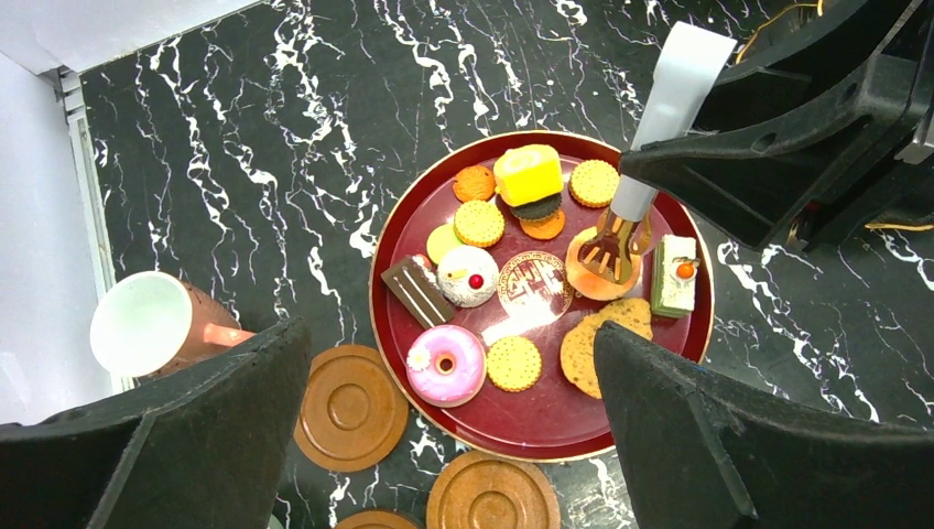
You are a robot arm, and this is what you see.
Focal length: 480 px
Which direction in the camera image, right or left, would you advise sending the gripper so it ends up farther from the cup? Right
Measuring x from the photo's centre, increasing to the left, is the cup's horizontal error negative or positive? Positive
